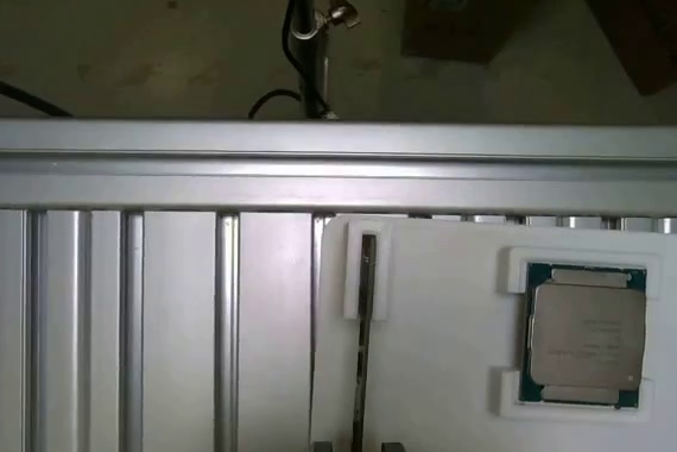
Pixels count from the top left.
### depth from camera for the square processor chip at (587, 311)
About 17.2 cm

### How broad is the square processor chip at (587, 311)?
About 4.3 cm

### Between the square processor chip at (587, 311) and the white clip at (360, 227), what's the distance?
About 9.0 cm

